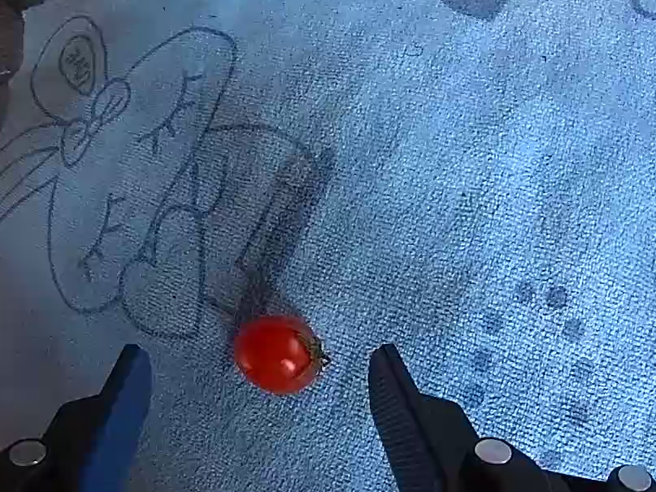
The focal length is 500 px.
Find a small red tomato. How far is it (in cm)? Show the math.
Position in the image: (280, 357)
Endpoints: (247, 322), (309, 384)
Apparent size = sqrt((309 - 247)^2 + (384 - 322)^2) = 88 px
Real size ≈ 2.8 cm
Depth = focal length * real size / apparent size = 500 * 2.8 / 88 = 15.9 cm
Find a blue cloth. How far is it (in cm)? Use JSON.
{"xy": [614, 206], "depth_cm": 13.0}
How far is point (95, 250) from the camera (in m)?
0.218
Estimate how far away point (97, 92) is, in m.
0.245
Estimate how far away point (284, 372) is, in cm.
14.8
